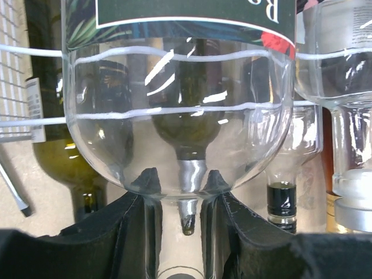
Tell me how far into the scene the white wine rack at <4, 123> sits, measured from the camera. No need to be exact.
Somewhere near 6 in.
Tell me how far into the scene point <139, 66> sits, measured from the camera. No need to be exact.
Somewhere near 3 in.
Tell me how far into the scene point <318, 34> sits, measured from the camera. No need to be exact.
Somewhere near 5 in.
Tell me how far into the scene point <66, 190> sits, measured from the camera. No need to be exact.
Somewhere near 10 in.
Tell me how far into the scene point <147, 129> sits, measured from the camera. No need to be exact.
Somewhere near 3 in.
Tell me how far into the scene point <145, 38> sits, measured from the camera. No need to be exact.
Somewhere near 3 in.
